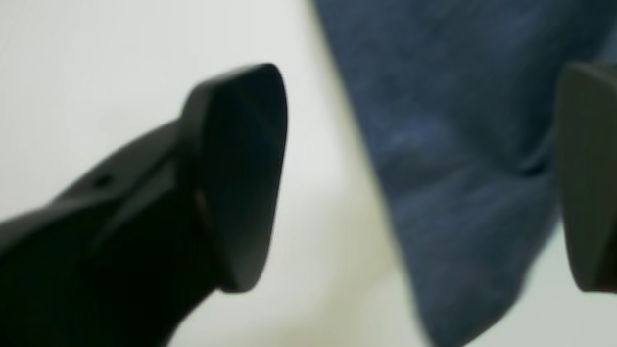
Q1. How far is the point at (262,295) beyond the point at (589,173) as seen from the camera?
A1. That's about 15.2 centimeters.

Q2. Let me know the depth of the point at (600,75).
A2. The depth is 7.7 centimeters.

Q3. Which is the closer of the two, the point at (605,59) or the point at (454,313)?
A3. The point at (605,59) is closer to the camera.

